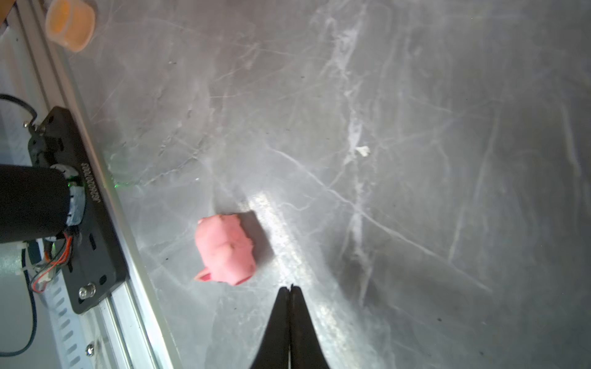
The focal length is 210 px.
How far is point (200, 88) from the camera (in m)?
0.173
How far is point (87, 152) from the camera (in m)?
0.219
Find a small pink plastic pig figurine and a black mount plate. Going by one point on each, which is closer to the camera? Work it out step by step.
Small pink plastic pig figurine: pixel (224, 246), depth ≈ 12.4 cm
Black mount plate: pixel (97, 265), depth ≈ 18.9 cm
Depths: 12.4 < 18.9
Closer: small pink plastic pig figurine
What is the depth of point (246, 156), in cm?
15.4
